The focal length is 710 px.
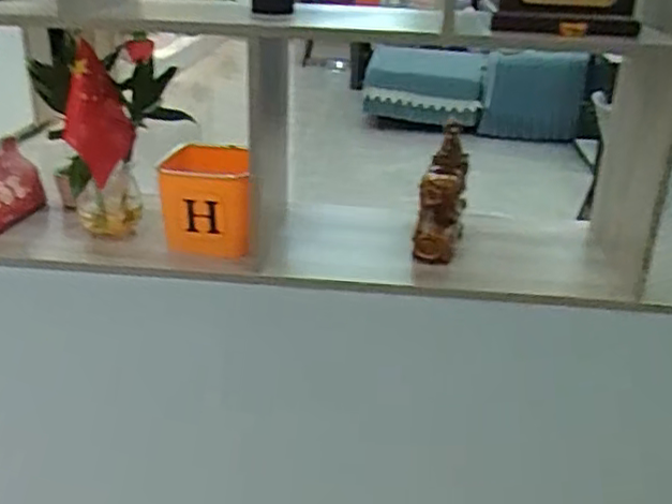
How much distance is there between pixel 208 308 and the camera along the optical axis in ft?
5.14

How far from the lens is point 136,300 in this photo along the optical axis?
1.68 metres

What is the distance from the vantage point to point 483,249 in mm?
1198

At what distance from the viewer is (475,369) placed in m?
1.25

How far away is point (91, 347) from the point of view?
170.8 cm

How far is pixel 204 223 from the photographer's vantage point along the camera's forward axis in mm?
1112

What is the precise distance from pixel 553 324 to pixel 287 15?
628 mm

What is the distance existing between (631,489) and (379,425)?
481 millimetres

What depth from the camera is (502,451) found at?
1.34m

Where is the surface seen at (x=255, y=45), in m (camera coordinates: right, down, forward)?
(-0.113, -0.289, 0.999)

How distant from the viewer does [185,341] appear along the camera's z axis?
159.6cm

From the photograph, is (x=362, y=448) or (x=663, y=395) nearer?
(x=663, y=395)

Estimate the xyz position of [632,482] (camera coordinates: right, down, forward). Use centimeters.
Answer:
(53.2, 41.2, 128.0)

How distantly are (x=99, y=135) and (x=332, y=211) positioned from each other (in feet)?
1.43

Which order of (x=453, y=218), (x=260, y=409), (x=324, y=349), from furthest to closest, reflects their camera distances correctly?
(x=260, y=409) → (x=324, y=349) → (x=453, y=218)

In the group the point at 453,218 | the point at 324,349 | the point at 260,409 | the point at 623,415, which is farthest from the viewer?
the point at 260,409

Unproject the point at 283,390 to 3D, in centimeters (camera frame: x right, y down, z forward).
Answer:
(-11.3, 29.8, 153.0)

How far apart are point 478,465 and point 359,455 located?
258 mm

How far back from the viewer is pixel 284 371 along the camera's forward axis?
151.9 cm

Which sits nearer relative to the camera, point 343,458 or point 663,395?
point 663,395

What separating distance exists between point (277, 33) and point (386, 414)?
0.80m

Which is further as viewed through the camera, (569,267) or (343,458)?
(343,458)

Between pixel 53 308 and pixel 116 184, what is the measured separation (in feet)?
2.37
